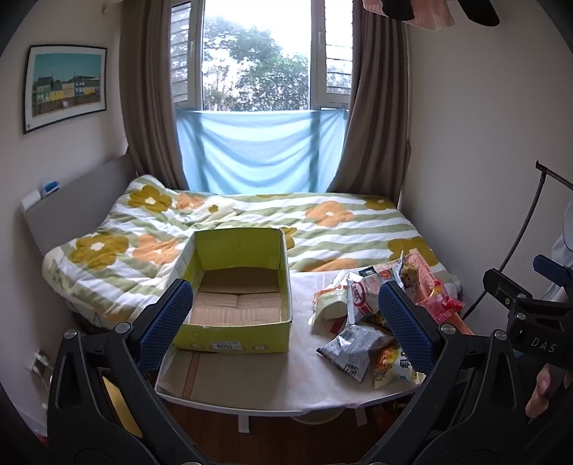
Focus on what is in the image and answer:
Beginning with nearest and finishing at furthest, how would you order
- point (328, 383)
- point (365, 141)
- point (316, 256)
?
1. point (328, 383)
2. point (316, 256)
3. point (365, 141)

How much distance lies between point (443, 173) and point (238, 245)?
1192 mm

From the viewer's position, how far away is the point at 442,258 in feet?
3.32

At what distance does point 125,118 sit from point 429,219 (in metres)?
2.36

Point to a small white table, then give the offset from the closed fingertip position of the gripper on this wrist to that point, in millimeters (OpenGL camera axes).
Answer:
(272,376), offset (-23, -268, -221)

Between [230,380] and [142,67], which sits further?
[142,67]

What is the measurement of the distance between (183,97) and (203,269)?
1.61 m

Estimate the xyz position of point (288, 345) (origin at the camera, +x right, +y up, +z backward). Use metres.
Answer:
(0.008, -0.252, -0.393)

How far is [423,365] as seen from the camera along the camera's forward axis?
64 mm

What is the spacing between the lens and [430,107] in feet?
3.51

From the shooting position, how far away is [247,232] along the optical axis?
0.62 m

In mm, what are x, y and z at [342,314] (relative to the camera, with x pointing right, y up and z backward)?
(133, -217, -464)

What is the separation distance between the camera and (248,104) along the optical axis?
5.243 feet

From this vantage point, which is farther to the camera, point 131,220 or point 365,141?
point 365,141

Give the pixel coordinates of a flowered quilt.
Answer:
(251,222)

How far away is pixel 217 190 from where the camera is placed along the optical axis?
1.70 metres

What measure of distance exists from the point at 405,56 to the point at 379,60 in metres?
0.23

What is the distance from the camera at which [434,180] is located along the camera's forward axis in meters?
1.14

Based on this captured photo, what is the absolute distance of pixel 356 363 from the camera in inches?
13.25
